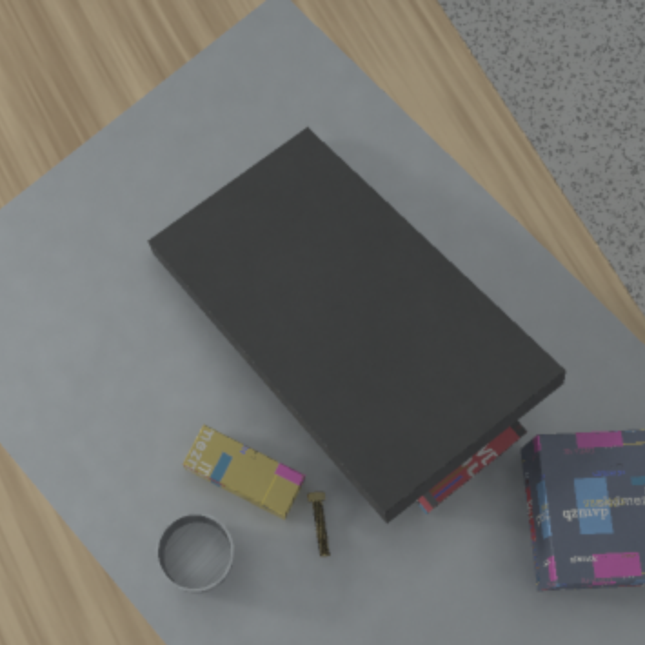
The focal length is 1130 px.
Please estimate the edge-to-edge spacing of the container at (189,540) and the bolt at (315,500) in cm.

4.3 cm

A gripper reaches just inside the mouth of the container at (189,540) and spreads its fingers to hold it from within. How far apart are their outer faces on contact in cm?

3.6 cm

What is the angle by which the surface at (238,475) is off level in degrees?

0°

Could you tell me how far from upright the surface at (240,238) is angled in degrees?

75°

